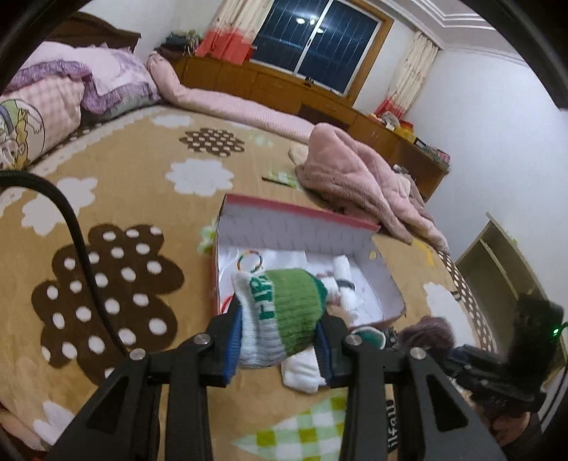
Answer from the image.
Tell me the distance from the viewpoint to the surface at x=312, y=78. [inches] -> 82.9 in
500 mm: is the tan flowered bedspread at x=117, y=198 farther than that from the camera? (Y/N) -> N
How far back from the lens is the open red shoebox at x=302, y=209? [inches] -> 12.1 in
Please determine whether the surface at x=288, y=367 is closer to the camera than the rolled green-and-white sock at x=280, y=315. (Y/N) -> N
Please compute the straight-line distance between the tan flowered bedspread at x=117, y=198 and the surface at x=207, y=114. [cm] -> 74.8 cm
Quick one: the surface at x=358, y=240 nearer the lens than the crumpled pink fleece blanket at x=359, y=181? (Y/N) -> Y
